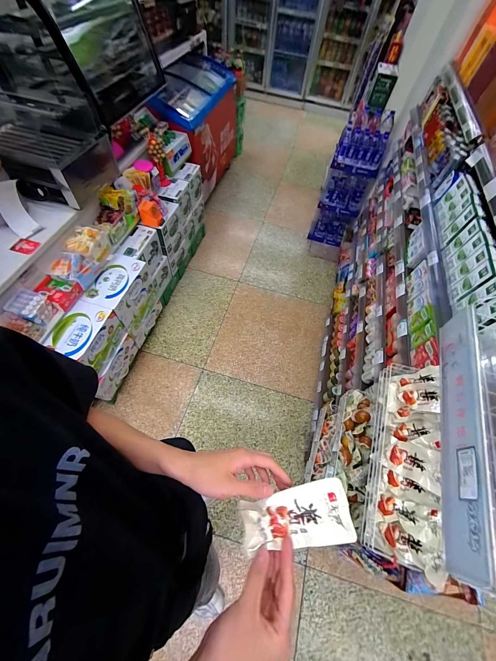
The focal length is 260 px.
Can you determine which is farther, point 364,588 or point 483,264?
point 364,588

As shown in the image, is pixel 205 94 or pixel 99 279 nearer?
pixel 99 279

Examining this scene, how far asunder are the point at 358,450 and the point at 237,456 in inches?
21.43

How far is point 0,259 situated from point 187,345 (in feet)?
3.32

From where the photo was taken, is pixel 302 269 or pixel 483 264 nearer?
pixel 483 264

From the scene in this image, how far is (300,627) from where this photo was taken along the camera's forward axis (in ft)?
3.80

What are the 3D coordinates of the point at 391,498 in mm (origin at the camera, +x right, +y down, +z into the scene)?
(289, 340, 518)

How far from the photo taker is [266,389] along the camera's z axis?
1.67 metres

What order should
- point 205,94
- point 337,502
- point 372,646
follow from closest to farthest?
point 337,502 → point 372,646 → point 205,94

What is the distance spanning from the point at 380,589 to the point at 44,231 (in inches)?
90.36

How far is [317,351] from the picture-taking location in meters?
1.82

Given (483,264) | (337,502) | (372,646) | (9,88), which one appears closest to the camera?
(337,502)

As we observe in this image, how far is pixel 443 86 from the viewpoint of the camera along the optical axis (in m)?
1.21

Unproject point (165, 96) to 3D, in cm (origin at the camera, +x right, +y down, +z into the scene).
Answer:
(-57.5, -163.3, 178.9)

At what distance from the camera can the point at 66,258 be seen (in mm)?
1188

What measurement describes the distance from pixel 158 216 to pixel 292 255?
1.17 m

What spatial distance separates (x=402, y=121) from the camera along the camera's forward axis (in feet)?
5.15

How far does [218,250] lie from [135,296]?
104.0cm

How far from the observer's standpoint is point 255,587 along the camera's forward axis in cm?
30.9

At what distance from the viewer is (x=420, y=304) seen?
86.5cm

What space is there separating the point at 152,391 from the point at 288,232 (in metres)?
1.76

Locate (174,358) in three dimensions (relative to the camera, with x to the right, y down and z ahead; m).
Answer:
(-0.489, 0.190, 1.716)

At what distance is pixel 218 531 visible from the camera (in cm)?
129.7
